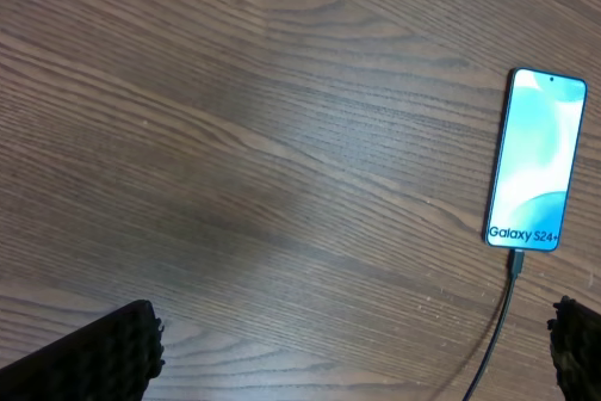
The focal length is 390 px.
Input: How long is the phone, as best you can tell (cm)? Round it. Leave out the unit.
Output: 15
